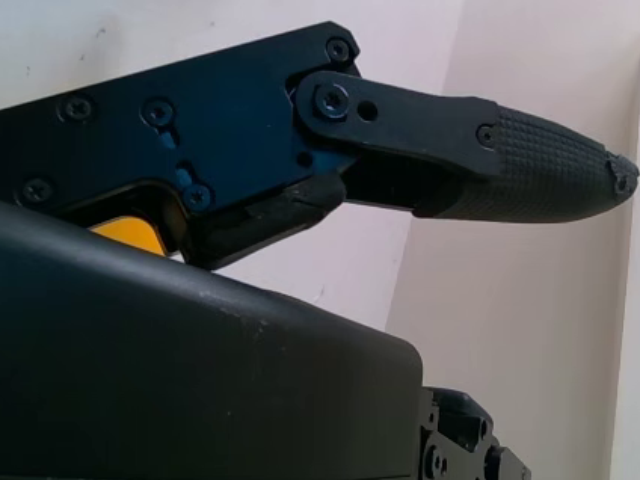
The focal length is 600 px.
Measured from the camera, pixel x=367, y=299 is 538 millimeters away.
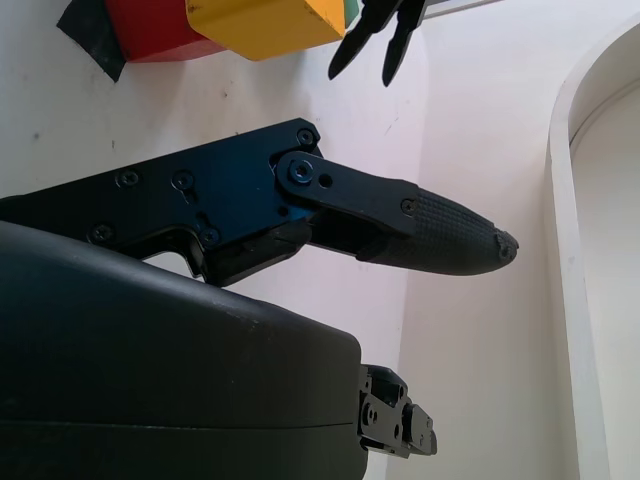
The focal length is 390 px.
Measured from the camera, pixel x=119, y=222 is 76 millimeters away.
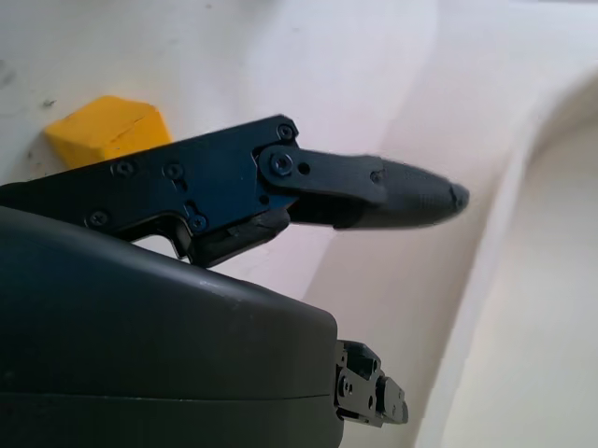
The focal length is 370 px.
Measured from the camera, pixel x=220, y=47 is 294 millimeters away.
